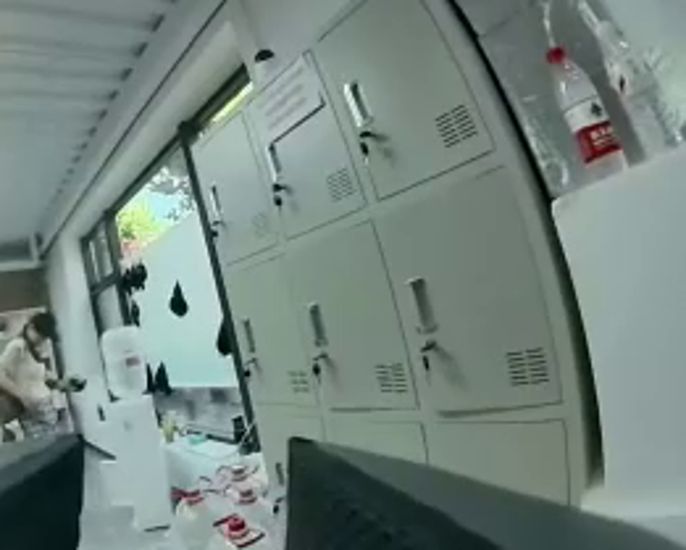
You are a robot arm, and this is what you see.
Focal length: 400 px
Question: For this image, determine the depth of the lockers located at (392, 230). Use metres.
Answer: around 0.88 meters

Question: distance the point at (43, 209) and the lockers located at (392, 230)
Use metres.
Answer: around 4.28 meters

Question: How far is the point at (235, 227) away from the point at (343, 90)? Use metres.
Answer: around 0.53 meters

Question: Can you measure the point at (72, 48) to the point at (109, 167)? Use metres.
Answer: around 1.20 meters

